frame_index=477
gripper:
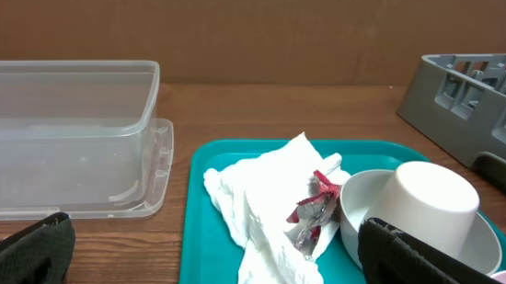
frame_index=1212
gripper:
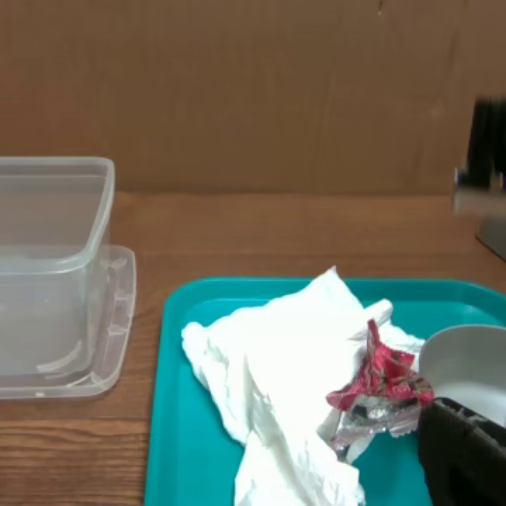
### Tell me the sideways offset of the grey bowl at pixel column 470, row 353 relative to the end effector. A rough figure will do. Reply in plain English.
Seen from the wrist camera, the grey bowl at pixel column 470, row 353 is offset from the fingertips by 18 centimetres right.

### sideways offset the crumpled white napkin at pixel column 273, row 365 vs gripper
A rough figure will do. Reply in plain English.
The sideways correction needed to align the end effector with the crumpled white napkin at pixel column 273, row 365 is 5 centimetres right.

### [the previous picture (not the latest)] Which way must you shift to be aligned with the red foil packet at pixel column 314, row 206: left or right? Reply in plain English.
To reach the red foil packet at pixel column 314, row 206, the hand has to go right.

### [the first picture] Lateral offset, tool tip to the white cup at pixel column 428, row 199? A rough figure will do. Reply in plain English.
With respect to the gripper tips, the lateral displacement of the white cup at pixel column 428, row 199 is 15 centimetres right.

